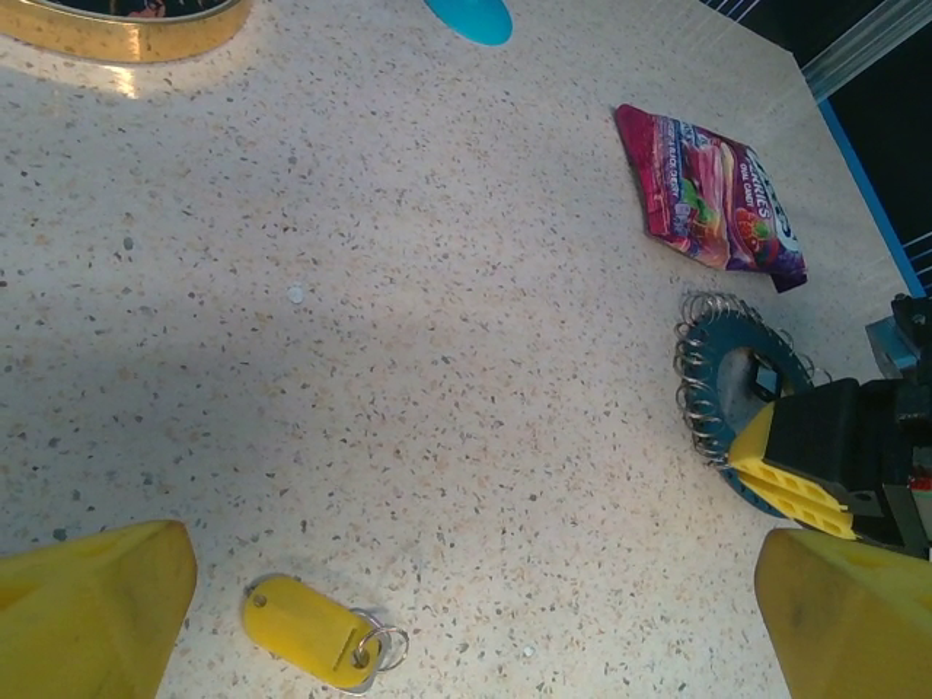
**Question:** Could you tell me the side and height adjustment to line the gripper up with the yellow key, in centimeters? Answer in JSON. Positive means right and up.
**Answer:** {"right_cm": -5.5, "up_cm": -9.5}

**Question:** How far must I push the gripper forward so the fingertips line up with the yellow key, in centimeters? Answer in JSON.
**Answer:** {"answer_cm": 5.6}

